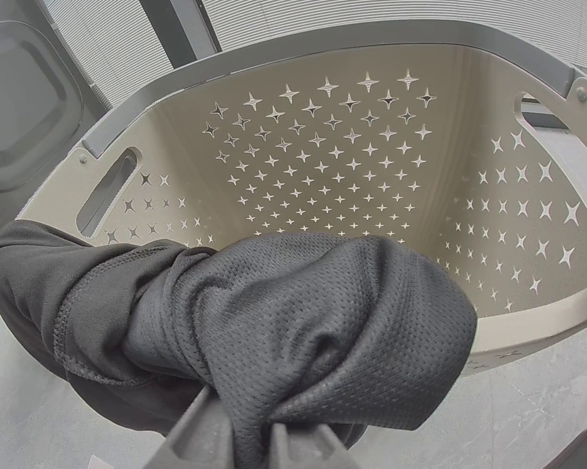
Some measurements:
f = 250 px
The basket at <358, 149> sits 28 centimetres from the camera.
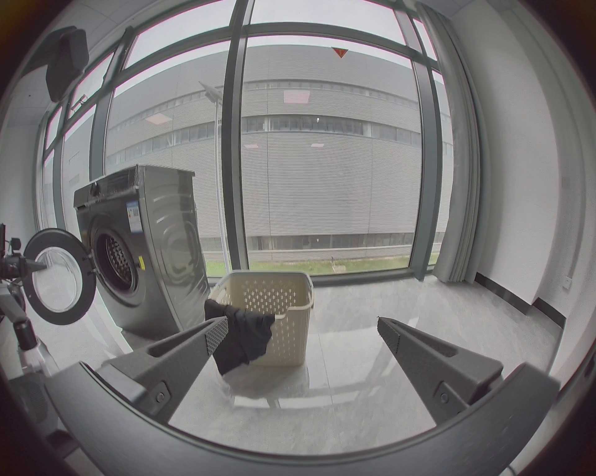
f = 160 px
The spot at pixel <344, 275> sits 124 centimetres from the camera.
